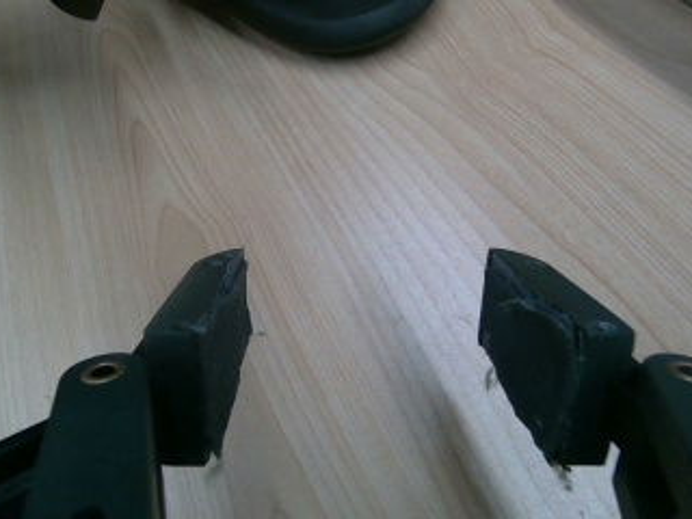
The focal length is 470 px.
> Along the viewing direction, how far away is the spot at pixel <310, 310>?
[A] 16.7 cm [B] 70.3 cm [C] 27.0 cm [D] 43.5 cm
[A] 16.7 cm
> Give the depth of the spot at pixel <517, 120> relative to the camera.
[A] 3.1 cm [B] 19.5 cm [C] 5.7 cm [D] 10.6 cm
[B] 19.5 cm
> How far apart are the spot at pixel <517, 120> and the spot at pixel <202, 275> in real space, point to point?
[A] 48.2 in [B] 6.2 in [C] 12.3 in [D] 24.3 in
[B] 6.2 in
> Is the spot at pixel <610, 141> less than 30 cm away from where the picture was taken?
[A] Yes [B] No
[A] Yes
